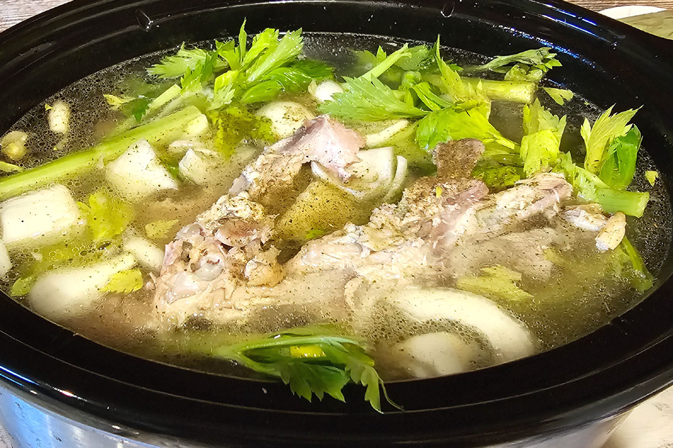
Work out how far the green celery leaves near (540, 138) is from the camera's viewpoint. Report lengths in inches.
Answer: 16.8 in.
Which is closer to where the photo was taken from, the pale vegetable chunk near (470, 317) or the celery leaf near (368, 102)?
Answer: The pale vegetable chunk.
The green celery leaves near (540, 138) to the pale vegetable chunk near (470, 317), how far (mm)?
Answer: 120 mm.
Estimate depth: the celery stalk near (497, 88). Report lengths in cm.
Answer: 47.2 cm.
